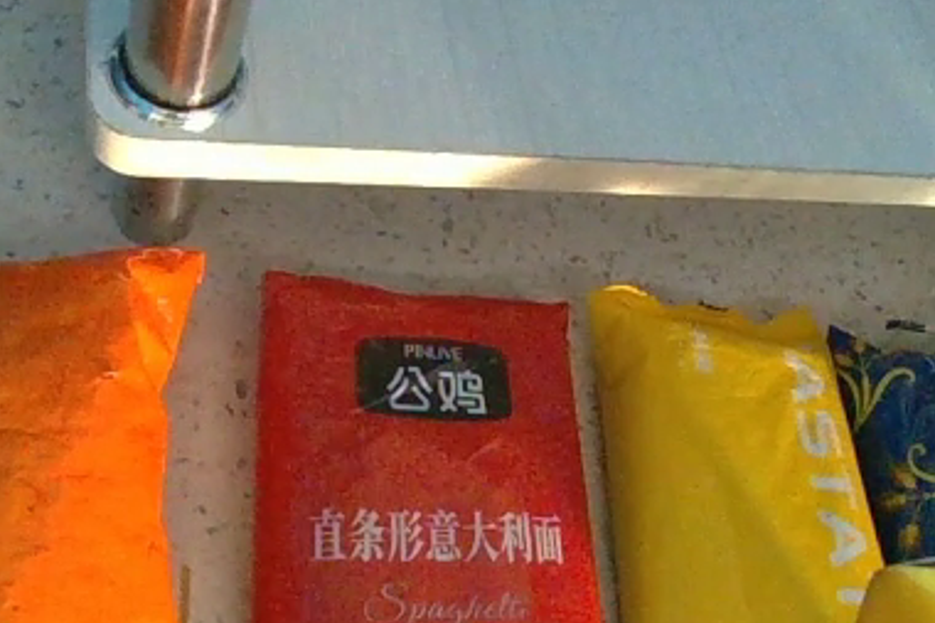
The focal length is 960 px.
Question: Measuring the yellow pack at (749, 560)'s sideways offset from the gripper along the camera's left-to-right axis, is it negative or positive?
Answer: positive

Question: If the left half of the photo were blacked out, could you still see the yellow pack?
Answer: yes

